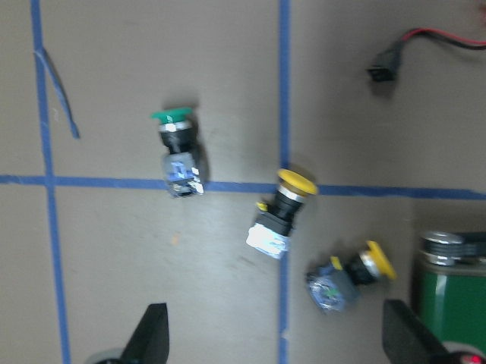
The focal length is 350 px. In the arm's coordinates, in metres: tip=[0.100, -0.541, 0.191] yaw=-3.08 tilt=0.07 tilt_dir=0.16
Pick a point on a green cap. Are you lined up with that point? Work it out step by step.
Green cap: at (175, 115)
Going straight down, the gripper lands at: (273, 223)
Gap right in the picture: about -0.083 m
Gap up in the picture: about 0.100 m
Picture right, in the arm's axes = (cos(yaw), sin(yaw)) = (cos(-3.08), sin(-3.08)) = (-0.998, -0.062)
Picture up, in the arm's axes = (-sin(yaw), cos(yaw)) = (0.062, -0.998)
Move = gap right * picture right + gap up * picture up = -0.083 * (-0.998, -0.062) + 0.100 * (0.062, -0.998) = (0.089, -0.095) m
Goal = tip + move = (0.100, -0.541) + (0.089, -0.095) = (0.189, -0.636) m
Distance to move = sqrt(0.089^2 + (-0.095)^2) = 0.130 m
Lined up (within 0.02 m)? 0.130 >= 0.02, so no
